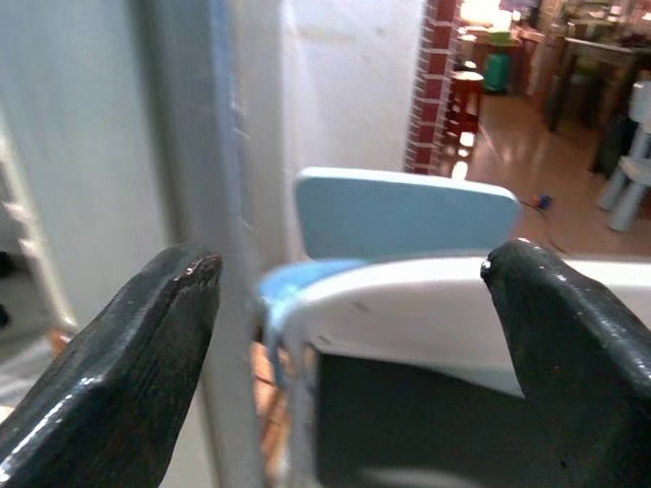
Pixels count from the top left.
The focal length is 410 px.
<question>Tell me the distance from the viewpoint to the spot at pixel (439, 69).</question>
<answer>82.3 cm</answer>
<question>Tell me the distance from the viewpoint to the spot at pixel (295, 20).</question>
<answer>84.4 cm</answer>
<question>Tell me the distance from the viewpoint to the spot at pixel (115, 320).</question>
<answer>6.5 cm</answer>
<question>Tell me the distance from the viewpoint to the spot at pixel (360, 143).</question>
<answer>95.3 cm</answer>
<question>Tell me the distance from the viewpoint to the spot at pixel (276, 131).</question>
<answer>86.2 cm</answer>
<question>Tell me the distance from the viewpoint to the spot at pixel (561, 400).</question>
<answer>7.3 cm</answer>
